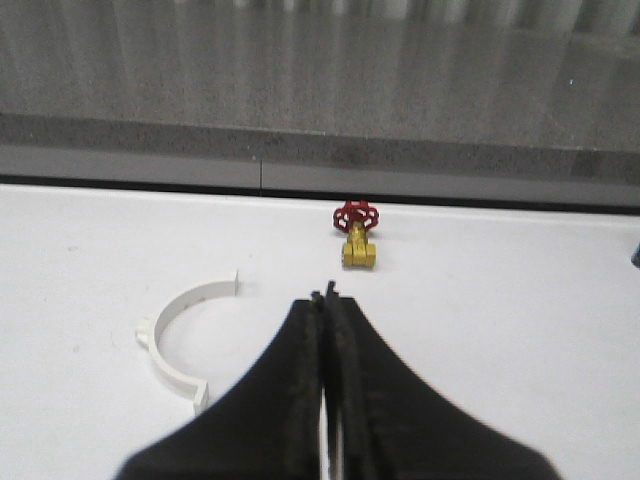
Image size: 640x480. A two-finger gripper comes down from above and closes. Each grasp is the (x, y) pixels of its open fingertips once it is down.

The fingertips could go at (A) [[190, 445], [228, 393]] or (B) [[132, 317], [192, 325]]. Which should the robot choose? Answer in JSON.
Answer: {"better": "B", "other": "slips"}

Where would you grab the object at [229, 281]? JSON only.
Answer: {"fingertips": [[138, 330], [173, 332]]}

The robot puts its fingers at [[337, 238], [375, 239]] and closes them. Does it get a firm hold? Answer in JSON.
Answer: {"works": true}

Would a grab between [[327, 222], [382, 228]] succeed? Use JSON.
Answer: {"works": true}

